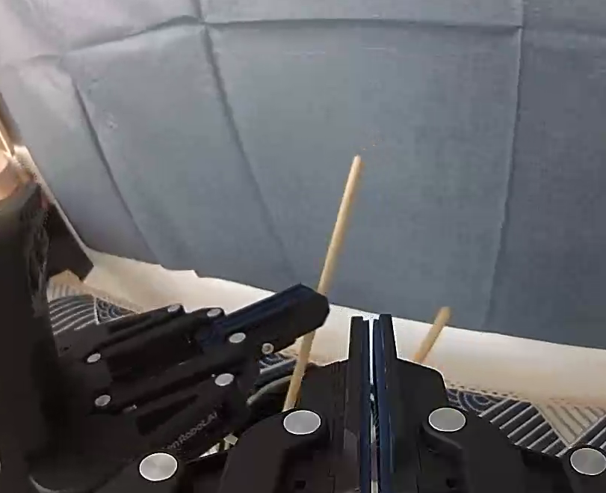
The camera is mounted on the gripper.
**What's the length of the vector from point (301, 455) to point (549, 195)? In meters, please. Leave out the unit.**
0.269

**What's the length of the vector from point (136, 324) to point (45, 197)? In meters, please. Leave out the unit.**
0.491

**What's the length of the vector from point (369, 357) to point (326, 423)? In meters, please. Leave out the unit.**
0.026

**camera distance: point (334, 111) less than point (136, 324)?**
no

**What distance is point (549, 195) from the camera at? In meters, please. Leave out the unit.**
0.276

